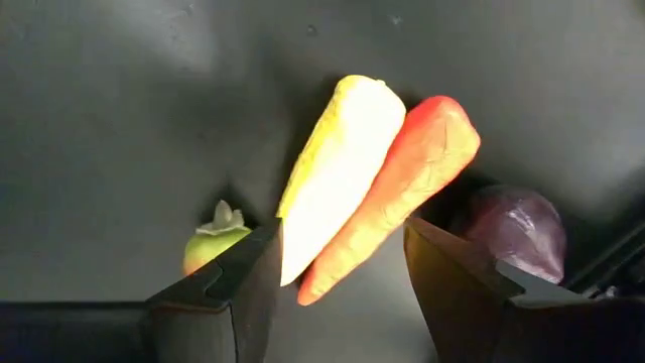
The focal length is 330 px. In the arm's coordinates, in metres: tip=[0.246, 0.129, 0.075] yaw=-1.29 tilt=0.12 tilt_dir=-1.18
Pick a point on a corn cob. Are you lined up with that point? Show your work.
Corn cob: at (338, 165)
Going straight down, the gripper lands at: (329, 180)
Gap right in the picture ≈ 0.004 m
Gap up in the picture ≈ 0.007 m
Picture right, in the arm's axes = (cos(yaw), sin(yaw)) = (cos(-1.29), sin(-1.29)) = (0.277, -0.961)
Picture up, in the arm's axes = (-sin(yaw), cos(yaw)) = (0.961, 0.277)
Move = gap right * picture right + gap up * picture up = 0.004 * (0.277, -0.961) + 0.007 * (0.961, 0.277) = (0.008, -0.002) m
Goal = tip + move = (0.246, 0.129) + (0.008, -0.002) = (0.254, 0.127) m
Length of the move = sqrt(0.008^2 + (-0.002)^2) = 0.008 m
Lined up (within 0.02 m)? 0.008 < 0.02, so yes
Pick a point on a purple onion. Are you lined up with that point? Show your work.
Purple onion: at (514, 230)
Going straight down, the gripper lands at: (329, 180)
Gap right in the picture ≈ 0.098 m
Gap up in the picture ≈ -0.029 m
Picture right, in the arm's axes = (cos(yaw), sin(yaw)) = (cos(-1.29), sin(-1.29)) = (0.277, -0.961)
Picture up, in the arm's axes = (-sin(yaw), cos(yaw)) = (0.961, 0.277)
Move = gap right * picture right + gap up * picture up = 0.098 * (0.277, -0.961) + (-0.029) * (0.961, 0.277) = (-0.001, -0.102) m
Goal = tip + move = (0.246, 0.129) + (-0.001, -0.102) = (0.245, 0.027) m
Length of the move = sqrt((-0.001)^2 + (-0.102)^2) = 0.102 m
Lined up (within 0.02 m)? 0.102 >= 0.02, so no
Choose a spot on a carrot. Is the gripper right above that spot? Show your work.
Carrot: at (398, 187)
Going straight down, the gripper lands at: (329, 180)
Gap right in the picture ≈ 0.036 m
Gap up in the picture ≈ -0.006 m
Picture right, in the arm's axes = (cos(yaw), sin(yaw)) = (cos(-1.29), sin(-1.29)) = (0.277, -0.961)
Picture up, in the arm's axes = (-sin(yaw), cos(yaw)) = (0.961, 0.277)
Move = gap right * picture right + gap up * picture up = 0.036 * (0.277, -0.961) + (-0.006) * (0.961, 0.277) = (0.004, -0.036) m
Goal = tip + move = (0.246, 0.129) + (0.004, -0.036) = (0.250, 0.093) m
Length of the move = sqrt(0.004^2 + (-0.036)^2) = 0.036 m
Lined up (within 0.02 m)? 0.036 >= 0.02, so no
